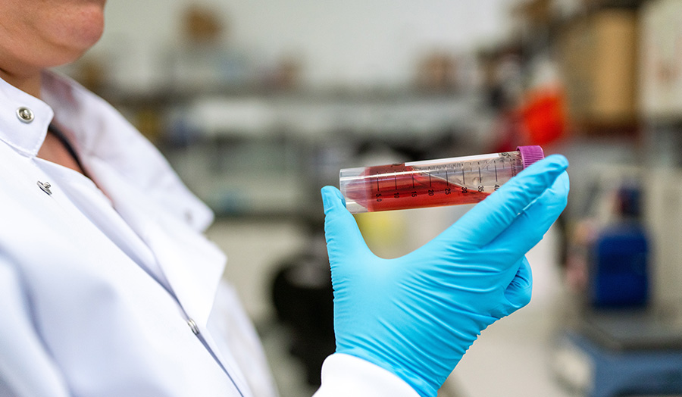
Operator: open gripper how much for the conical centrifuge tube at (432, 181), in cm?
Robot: I'd estimate 2.5 centimetres.
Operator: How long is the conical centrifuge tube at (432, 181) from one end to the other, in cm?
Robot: That's around 11.0 centimetres.
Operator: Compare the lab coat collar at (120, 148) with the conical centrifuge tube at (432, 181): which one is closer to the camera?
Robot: It's the conical centrifuge tube.
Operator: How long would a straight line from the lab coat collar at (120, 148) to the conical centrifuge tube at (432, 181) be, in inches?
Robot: Looks like 8.9 inches.
